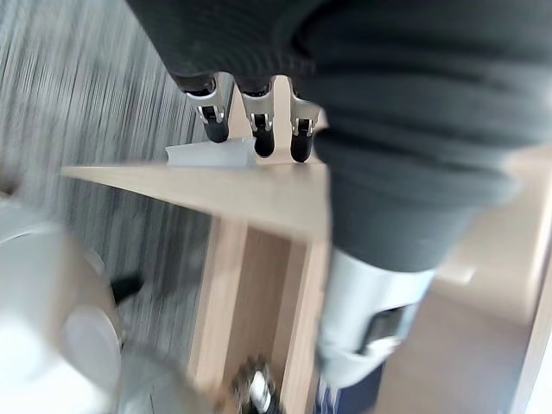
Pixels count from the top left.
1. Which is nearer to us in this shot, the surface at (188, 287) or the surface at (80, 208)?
the surface at (80, 208)
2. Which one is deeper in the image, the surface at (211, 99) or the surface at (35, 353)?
the surface at (35, 353)
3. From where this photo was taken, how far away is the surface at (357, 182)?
~64 millimeters
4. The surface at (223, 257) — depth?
~832 millimeters
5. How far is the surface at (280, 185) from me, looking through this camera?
~121 millimeters
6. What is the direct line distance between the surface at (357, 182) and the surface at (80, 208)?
~768 millimeters
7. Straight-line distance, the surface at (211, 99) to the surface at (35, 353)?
~190 millimeters
